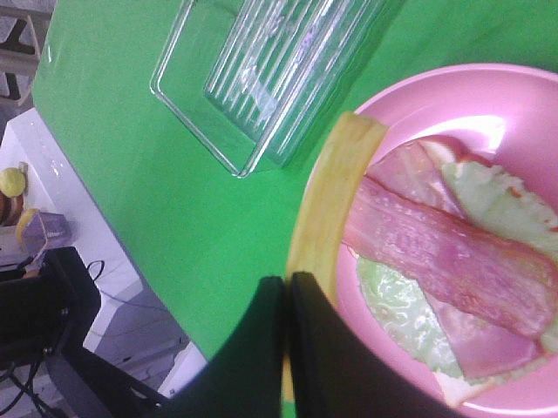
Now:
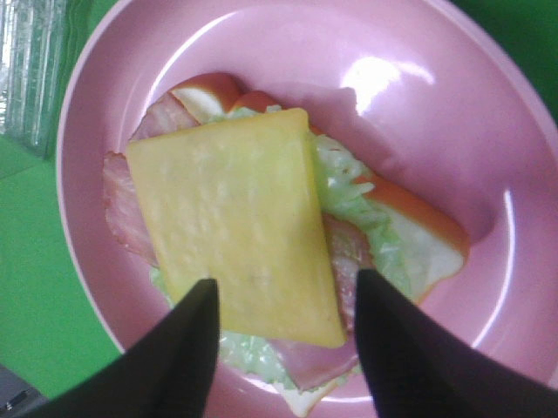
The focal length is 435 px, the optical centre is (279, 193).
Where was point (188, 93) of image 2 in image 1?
[431, 144]
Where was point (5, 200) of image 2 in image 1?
[236, 191]
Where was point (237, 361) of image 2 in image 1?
[410, 346]
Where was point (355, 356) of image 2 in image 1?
[524, 359]
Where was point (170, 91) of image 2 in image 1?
[418, 140]
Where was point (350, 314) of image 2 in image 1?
[531, 324]
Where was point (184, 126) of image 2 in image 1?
[424, 168]
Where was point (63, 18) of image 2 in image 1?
[336, 78]
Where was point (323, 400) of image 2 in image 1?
[466, 403]
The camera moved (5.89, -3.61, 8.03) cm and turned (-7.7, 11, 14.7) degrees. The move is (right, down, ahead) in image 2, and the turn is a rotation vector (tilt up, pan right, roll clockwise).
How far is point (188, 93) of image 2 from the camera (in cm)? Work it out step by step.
Same point in image 1: (431, 144)
Lens distortion: small
With the camera's turn undone = (431, 144) rotated by (7.7, -11, -14.7) degrees = (322, 61)
Disparity in x = 322 - 188 = 134 px
Pixels from centre = 322 - 279 = 43 px
Depth = (focal length * move right - pixels from centre * move ahead) / disparity = (435 * 5.89 - 43 * 8.03) / 134 = (2562.15 - 345.29) / 134 = 2216.86 / 134 = 16.5 cm
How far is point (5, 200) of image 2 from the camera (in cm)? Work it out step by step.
Same point in image 1: (236, 191)
Lens distortion: small
With the camera's turn undone = (236, 191) rotated by (7.7, -11, -14.7) degrees = (142, 154)
Disparity in x = 142 - 5 = 137 px
Pixels from centre = 142 - 279 = -137 px
Depth = (focal length * move right - pixels from centre * move ahead) / disparity = (435 * 5.89 - (-137) * 8.03) / 137 = (2562.15 - (-1100.11)) / 137 = 3662.26 / 137 = 26.7 cm
